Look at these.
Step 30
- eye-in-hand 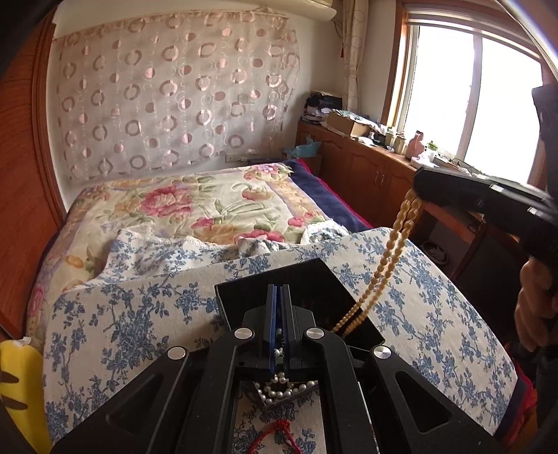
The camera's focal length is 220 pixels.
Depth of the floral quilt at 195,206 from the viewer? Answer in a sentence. Measured from the camera, the floral quilt at 195,206 is 94 centimeters away.
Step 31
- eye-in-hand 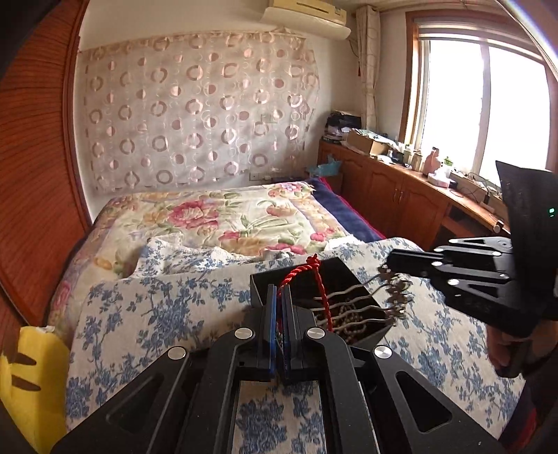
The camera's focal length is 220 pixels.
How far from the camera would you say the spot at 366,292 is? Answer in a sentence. The distance from the camera to the spot at 366,292 is 24 centimeters.
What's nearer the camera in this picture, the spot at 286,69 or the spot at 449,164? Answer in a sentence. Of the spot at 286,69 and the spot at 449,164, the camera is closer to the spot at 449,164.
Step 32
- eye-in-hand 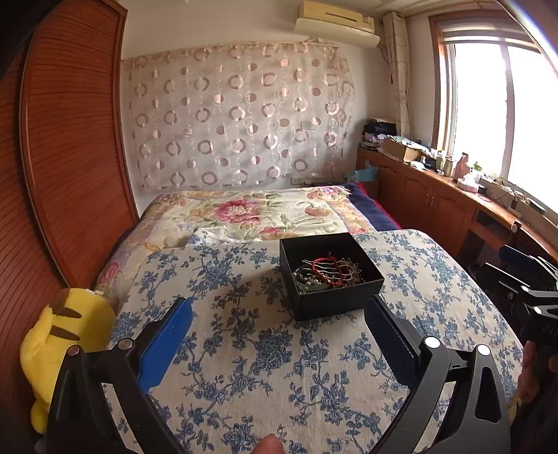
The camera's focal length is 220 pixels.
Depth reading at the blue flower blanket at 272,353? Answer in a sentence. The distance from the camera to the blue flower blanket at 272,353 is 24 centimeters.
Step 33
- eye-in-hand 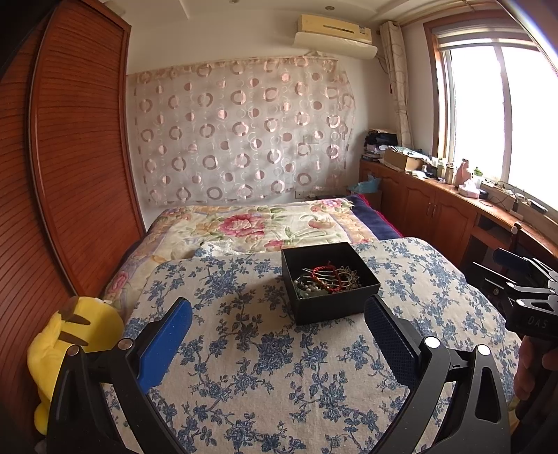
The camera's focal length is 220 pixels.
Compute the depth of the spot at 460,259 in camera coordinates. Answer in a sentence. The spot at 460,259 has a depth from the camera of 105 centimeters.
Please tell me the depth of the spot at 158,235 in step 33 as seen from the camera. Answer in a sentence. Relative to the camera, the spot at 158,235 in step 33 sits at a depth of 107 centimeters.
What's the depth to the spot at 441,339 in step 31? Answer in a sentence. The distance between the lens and the spot at 441,339 in step 31 is 23 centimeters.
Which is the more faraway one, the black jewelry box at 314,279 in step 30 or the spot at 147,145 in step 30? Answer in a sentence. Of the black jewelry box at 314,279 in step 30 and the spot at 147,145 in step 30, the one farther from the camera is the spot at 147,145 in step 30.
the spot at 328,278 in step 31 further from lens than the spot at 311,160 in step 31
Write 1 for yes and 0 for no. 0
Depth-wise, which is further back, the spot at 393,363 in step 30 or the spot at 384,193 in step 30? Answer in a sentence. Measured from the camera, the farther of the spot at 393,363 in step 30 and the spot at 384,193 in step 30 is the spot at 384,193 in step 30.
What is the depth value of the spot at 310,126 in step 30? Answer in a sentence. The spot at 310,126 in step 30 has a depth from the camera of 189 centimeters.
